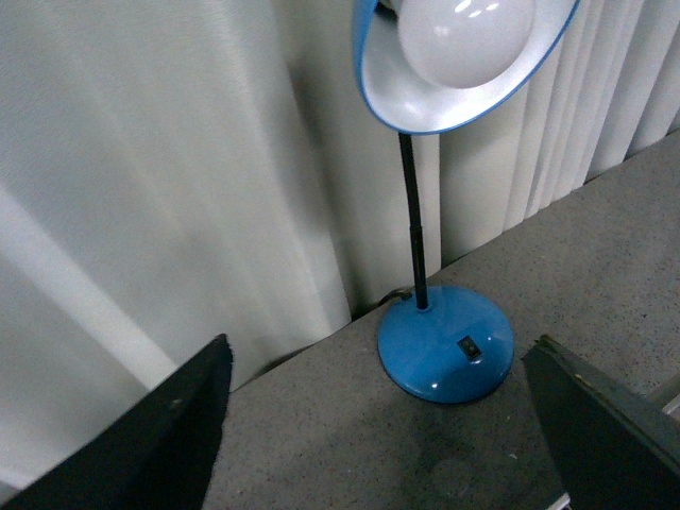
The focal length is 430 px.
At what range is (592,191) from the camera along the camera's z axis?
581 mm

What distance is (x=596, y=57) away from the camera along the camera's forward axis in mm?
438

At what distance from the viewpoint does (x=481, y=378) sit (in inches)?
15.90

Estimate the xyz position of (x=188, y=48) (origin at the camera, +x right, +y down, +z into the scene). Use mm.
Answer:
(-89, -126, 249)

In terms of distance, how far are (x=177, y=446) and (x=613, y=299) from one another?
0.501 meters

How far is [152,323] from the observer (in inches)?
13.58

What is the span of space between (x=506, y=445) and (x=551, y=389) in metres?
0.326

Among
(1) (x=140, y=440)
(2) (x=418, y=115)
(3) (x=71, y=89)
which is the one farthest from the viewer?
(3) (x=71, y=89)

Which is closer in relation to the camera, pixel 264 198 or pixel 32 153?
pixel 32 153

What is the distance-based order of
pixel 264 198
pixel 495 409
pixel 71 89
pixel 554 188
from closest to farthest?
pixel 71 89, pixel 264 198, pixel 495 409, pixel 554 188

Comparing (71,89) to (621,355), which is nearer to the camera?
(71,89)

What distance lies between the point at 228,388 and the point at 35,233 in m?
0.227

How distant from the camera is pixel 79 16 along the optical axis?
0.756ft

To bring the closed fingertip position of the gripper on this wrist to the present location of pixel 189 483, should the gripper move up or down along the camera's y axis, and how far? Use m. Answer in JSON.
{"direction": "down", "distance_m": 0.020}

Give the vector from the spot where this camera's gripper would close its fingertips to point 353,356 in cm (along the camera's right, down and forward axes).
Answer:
(0.6, 8.3, 36.2)

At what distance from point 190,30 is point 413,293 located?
0.339 m

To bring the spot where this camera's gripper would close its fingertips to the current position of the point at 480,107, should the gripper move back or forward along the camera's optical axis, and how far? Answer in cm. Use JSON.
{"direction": "forward", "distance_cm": 12.5}

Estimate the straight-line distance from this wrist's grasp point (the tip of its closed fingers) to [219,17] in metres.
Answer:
0.223

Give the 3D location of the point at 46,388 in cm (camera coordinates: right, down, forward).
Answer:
(-24.5, 10.6, 35.1)

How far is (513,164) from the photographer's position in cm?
46.7

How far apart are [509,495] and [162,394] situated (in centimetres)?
35.7

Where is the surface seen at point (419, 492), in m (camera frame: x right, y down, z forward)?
(0.067, 0.195, 0.355)

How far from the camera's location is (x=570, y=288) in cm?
47.3

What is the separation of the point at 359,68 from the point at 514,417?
1.120 feet

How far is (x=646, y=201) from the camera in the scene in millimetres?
550

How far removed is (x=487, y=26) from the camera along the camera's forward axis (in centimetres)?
17.0

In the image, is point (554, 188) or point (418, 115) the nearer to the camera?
point (418, 115)
